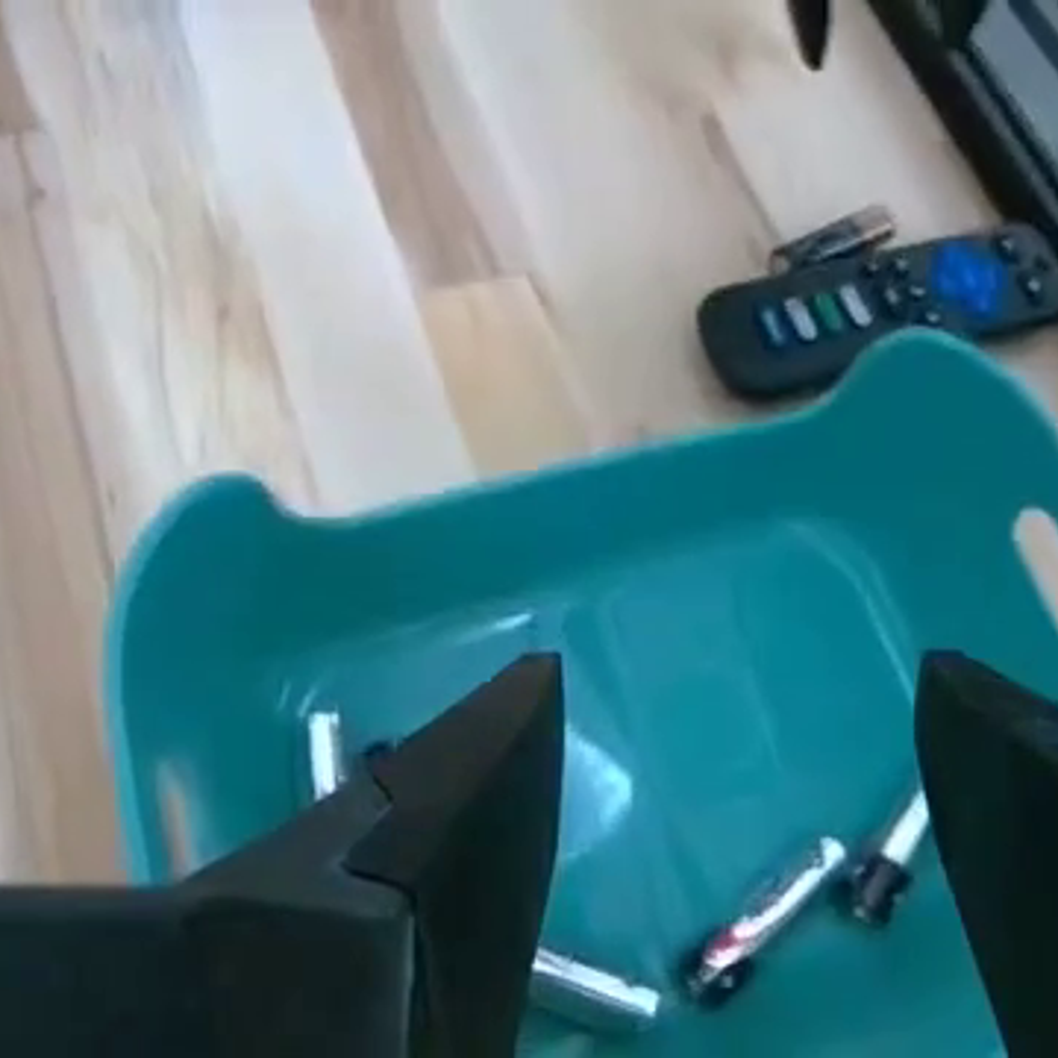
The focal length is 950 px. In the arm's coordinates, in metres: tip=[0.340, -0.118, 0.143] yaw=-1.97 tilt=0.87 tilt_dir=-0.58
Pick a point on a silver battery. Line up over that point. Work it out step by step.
Silver battery: at (589, 997)
Going straight down, the gripper lands at: (569, 877)
Gap right in the image ~ 0.004 m
Gap up in the image ~ -0.028 m
Image right, in the arm's axes = (cos(yaw), sin(yaw)) = (cos(-1.97), sin(-1.97)) = (-0.389, -0.921)
Image up, in the arm's axes = (-sin(yaw), cos(yaw)) = (0.921, -0.389)
Move = gap right * image right + gap up * image up = 0.004 * (-0.389, -0.921) + (-0.028) * (0.921, -0.389) = (-0.027, 0.007) m
New position = tip + move = (0.340, -0.118) + (-0.027, 0.007) = (0.313, -0.111) m
Distance to move = sqrt((-0.027)**2 + 0.007**2) = 0.028 m
Already lined up (within 0.02 m)? 0.028 >= 0.02, so no
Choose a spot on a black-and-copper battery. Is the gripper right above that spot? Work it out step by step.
Black-and-copper battery: at (862, 230)
Going straight down, the gripper lands at: (569, 877)
Gap right in the image ~ 0.093 m
Gap up in the image ~ 0.217 m
Image right, in the arm's axes = (cos(yaw), sin(yaw)) = (cos(-1.97), sin(-1.97)) = (-0.389, -0.921)
Image up, in the arm's axes = (-sin(yaw), cos(yaw)) = (0.921, -0.389)
Move = gap right * image right + gap up * image up = 0.093 * (-0.389, -0.921) + 0.217 * (0.921, -0.389) = (0.164, -0.170) m
New position = tip + move = (0.340, -0.118) + (0.164, -0.170) = (0.504, -0.288) m
Distance to move = sqrt(0.164**2 + (-0.170)**2) = 0.236 m
Lined up (within 0.02 m)? 0.236 >= 0.02, so no
